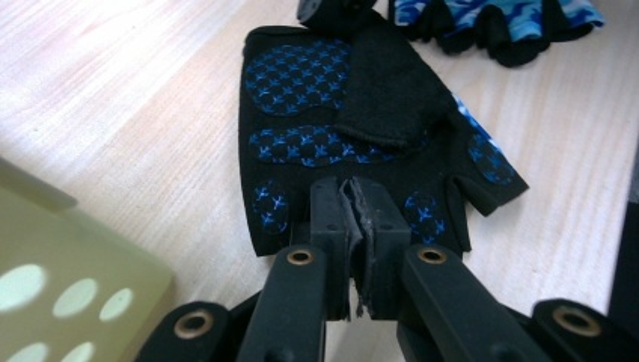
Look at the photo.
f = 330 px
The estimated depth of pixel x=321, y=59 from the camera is 134 millimeters.
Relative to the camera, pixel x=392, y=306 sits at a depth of 73 millimeters.
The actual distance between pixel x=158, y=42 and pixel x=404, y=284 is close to 172 millimeters.
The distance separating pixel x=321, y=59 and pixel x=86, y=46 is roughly 133 millimeters.
